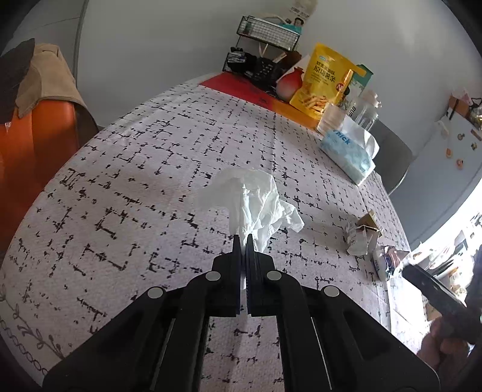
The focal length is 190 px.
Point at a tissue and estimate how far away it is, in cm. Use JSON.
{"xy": [248, 192], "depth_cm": 13.7}
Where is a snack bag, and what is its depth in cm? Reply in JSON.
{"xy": [328, 74], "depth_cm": 51.9}
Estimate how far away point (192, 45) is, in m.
0.711
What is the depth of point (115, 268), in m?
0.116
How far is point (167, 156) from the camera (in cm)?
22.1
